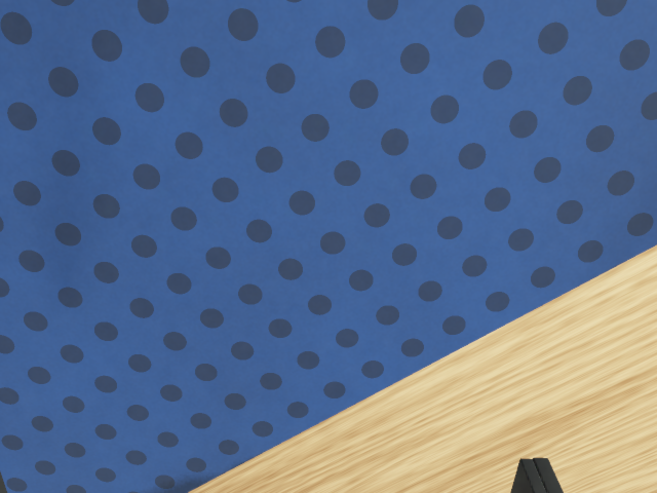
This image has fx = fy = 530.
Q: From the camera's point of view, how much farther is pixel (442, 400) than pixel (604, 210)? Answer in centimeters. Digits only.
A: 82.0
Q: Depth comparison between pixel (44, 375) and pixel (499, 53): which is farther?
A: pixel (44, 375)
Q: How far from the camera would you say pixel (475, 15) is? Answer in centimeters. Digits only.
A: 8.8
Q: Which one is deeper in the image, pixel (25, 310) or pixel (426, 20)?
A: pixel (25, 310)
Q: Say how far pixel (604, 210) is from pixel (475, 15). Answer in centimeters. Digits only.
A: 4.5
